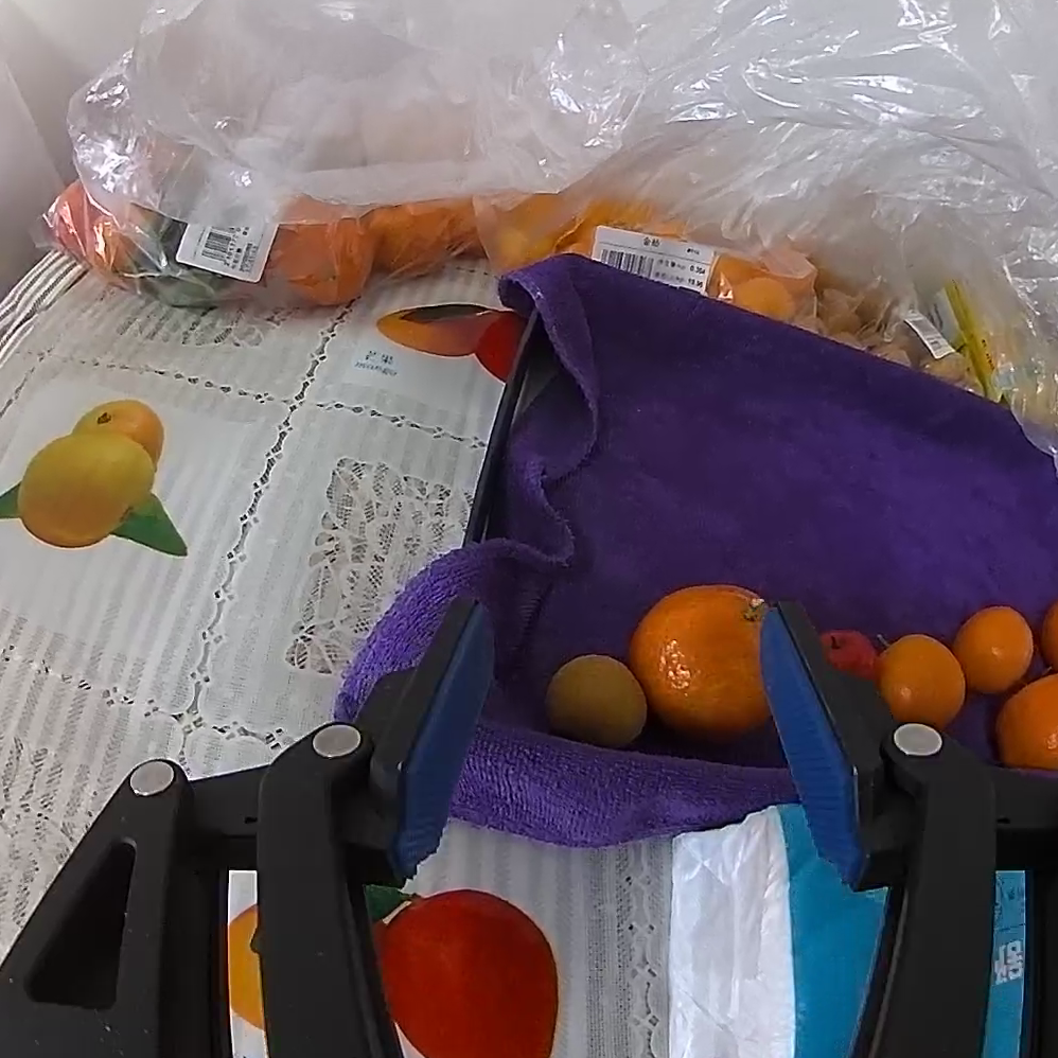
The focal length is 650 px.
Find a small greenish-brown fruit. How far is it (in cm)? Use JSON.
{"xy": [598, 700], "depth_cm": 15.4}
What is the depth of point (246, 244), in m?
0.206
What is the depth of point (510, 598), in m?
0.171
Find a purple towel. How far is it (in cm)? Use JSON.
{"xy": [829, 456], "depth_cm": 28.3}
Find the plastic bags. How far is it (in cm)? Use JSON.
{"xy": [447, 138], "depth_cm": 17.2}
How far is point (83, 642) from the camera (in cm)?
13.1
